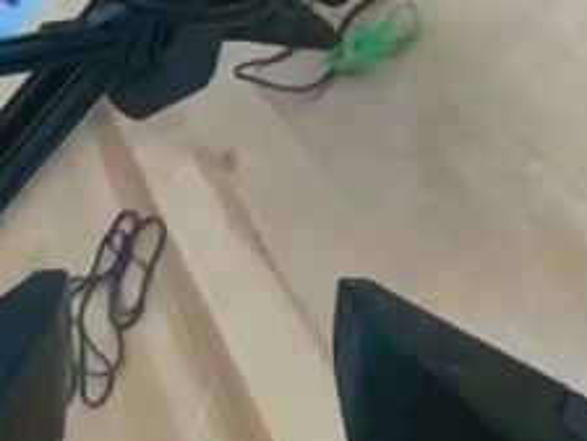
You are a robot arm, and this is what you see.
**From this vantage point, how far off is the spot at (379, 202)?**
It's roughly 41.4 centimeters from the lens.

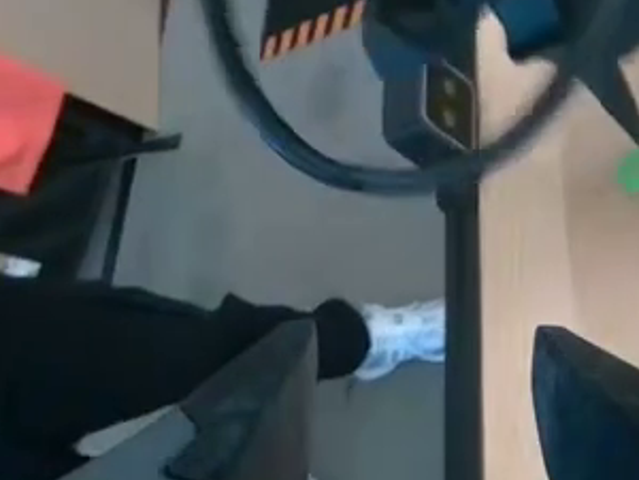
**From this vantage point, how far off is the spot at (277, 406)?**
It's roughly 7.8 centimeters from the lens.

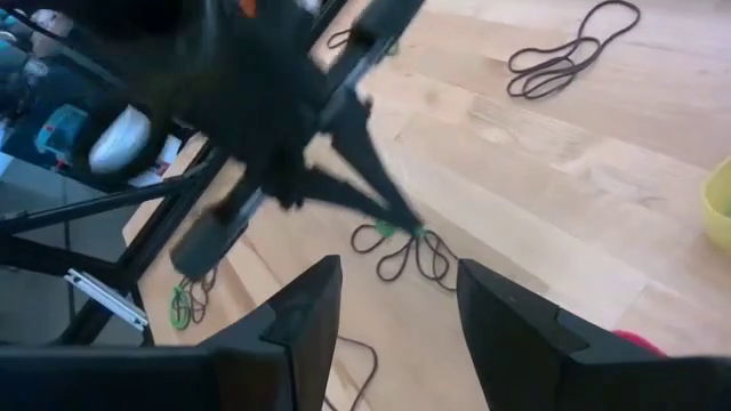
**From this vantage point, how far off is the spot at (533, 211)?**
It's roughly 33.8 centimeters from the lens.

